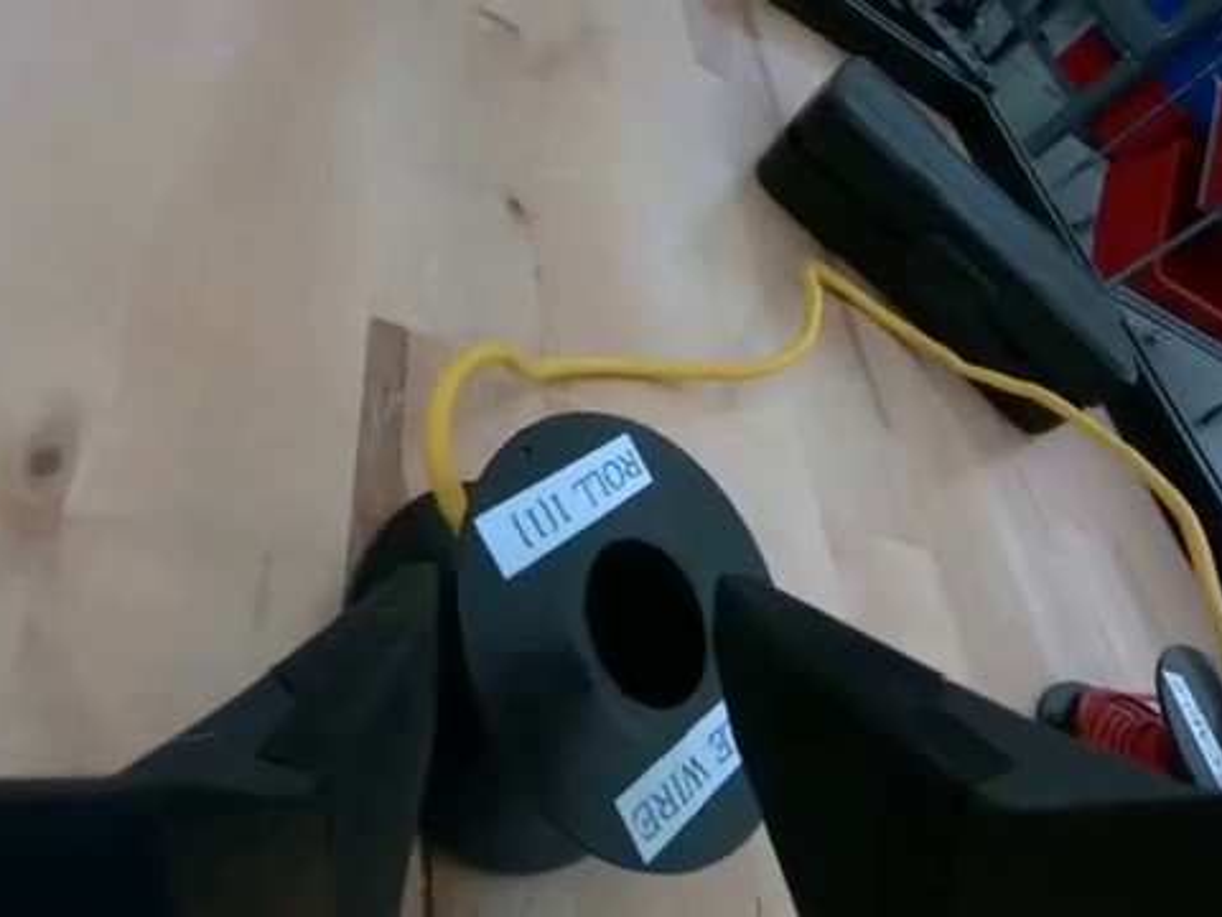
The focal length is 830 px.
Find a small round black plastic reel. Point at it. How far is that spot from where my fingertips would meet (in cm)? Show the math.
Where the fingertips would meet: at (584, 603), depth ≈ 10.9 cm
Small round black plastic reel: at (586, 765), depth ≈ 10.6 cm
Forward = object depth - fingertip depth = 10.6 - 10.9 = -0.3 cm
Right of the fingertips ≈ 0.0 cm
Down from the fingertips ≈ 2.0 cm
Distance = √(forward² + right² + down²) = √((-0.3)² + 0.0² + 2.0²) = 2.0 cm
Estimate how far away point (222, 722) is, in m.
0.07
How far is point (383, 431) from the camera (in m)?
0.17
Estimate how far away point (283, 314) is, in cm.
16.7
